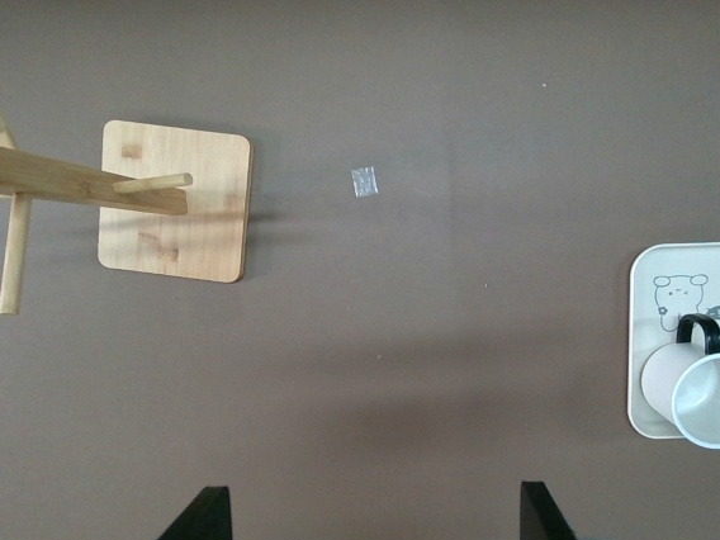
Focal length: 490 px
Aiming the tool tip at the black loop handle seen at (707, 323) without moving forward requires 304 millimetres right and 20 millimetres up.
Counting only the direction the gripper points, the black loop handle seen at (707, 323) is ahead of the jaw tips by 320 millimetres.
